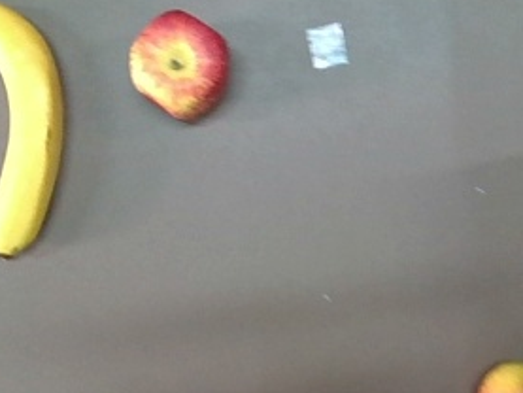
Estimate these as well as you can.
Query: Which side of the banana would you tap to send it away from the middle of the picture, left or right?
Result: Right
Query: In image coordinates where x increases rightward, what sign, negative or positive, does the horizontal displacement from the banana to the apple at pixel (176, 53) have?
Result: Positive
